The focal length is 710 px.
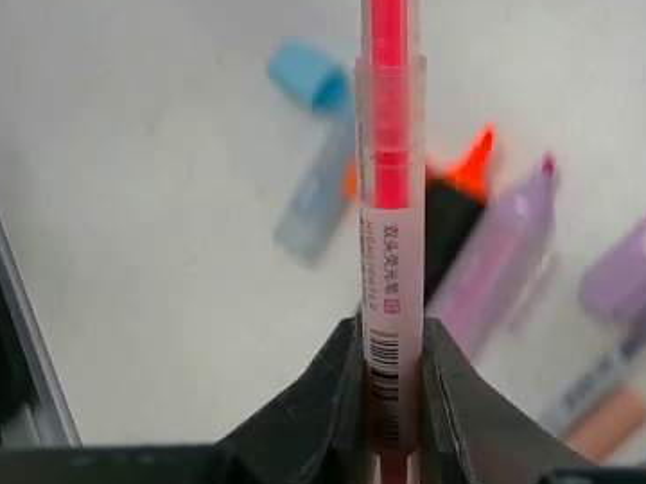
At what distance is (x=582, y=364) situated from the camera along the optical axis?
0.245 m

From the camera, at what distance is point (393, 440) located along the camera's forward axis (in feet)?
0.377

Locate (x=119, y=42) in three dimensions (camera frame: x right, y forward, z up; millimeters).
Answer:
(-126, 449, 125)

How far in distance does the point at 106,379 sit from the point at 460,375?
0.964 feet

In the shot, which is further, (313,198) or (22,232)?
(22,232)

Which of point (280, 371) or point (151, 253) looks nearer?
point (280, 371)

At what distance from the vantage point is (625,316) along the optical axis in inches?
9.09

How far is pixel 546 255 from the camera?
0.264 metres

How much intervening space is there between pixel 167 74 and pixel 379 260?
0.339 metres

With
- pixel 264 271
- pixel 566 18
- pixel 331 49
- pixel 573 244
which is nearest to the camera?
pixel 573 244

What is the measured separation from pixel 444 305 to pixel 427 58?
12.3 centimetres

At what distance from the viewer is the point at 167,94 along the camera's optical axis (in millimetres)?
409

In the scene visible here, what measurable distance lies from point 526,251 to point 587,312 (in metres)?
0.032

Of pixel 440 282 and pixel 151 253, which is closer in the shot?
pixel 440 282

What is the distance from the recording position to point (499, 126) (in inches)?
11.48

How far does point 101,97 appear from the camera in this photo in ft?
1.447

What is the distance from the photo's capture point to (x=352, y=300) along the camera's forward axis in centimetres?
30.4

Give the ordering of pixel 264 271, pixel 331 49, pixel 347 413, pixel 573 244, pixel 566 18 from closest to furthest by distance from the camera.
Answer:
pixel 347 413 → pixel 573 244 → pixel 566 18 → pixel 264 271 → pixel 331 49

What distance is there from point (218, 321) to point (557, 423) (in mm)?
166

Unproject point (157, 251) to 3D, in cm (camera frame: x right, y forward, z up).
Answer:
(-8.4, 37.4, -0.5)

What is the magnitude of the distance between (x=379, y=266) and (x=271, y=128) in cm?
26.2

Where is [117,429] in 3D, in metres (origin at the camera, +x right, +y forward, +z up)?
(-0.097, 0.350, -0.089)

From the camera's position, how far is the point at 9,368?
1.268 ft
